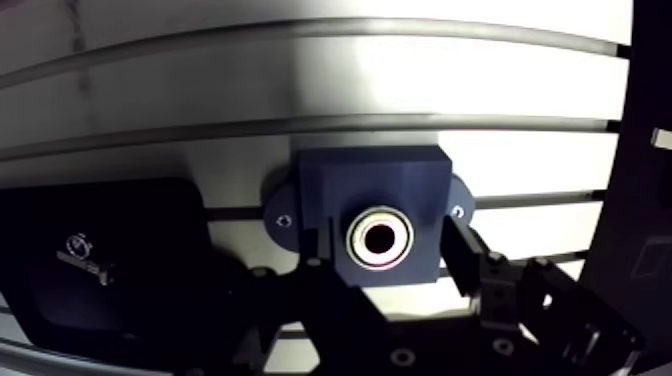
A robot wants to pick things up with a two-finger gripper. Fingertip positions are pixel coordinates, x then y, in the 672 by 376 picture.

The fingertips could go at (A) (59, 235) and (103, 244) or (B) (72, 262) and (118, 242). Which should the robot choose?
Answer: A

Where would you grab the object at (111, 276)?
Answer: [[60, 213], [100, 288]]

